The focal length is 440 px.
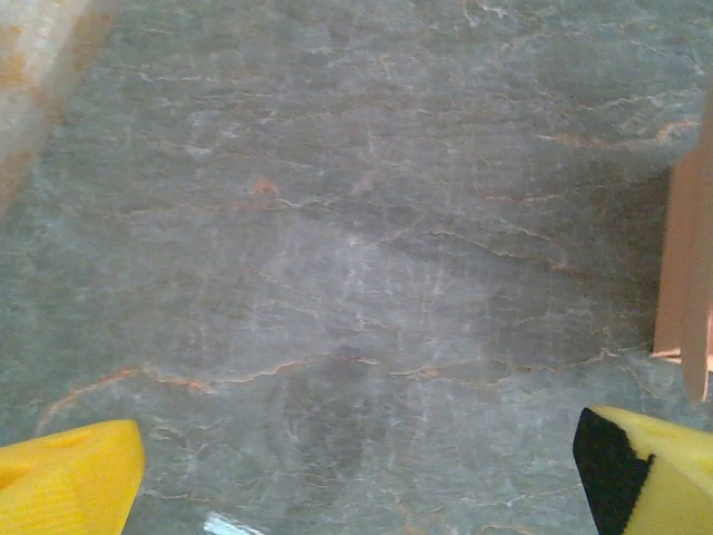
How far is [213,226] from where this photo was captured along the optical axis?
32.4 centimetres

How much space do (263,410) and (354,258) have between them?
0.405 feet

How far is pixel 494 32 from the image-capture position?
0.36m

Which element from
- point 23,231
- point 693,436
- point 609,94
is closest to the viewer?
point 693,436

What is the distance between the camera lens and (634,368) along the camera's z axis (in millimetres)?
305

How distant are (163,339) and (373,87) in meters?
0.25

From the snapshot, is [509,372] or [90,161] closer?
[509,372]

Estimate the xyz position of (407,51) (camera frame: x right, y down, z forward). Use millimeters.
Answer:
(46, -177, 355)

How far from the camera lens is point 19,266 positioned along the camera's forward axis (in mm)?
317

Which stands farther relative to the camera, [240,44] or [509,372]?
[240,44]

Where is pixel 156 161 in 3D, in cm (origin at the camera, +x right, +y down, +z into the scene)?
(-14.9, -8.2, 33.4)

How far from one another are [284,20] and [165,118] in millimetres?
128

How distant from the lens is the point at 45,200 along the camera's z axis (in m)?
0.33

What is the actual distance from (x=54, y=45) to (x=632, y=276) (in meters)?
0.48

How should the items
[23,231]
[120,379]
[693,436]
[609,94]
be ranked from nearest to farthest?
[693,436]
[120,379]
[23,231]
[609,94]

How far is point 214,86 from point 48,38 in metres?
0.14

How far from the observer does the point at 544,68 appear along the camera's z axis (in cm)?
35.3

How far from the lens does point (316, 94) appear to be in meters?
0.35

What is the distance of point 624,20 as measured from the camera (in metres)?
0.36

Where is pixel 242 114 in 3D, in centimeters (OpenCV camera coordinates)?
(-8.5, -12.1, 34.3)

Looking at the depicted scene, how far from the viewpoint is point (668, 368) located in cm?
30.5

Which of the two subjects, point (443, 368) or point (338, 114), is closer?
point (443, 368)

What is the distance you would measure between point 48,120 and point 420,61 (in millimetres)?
306
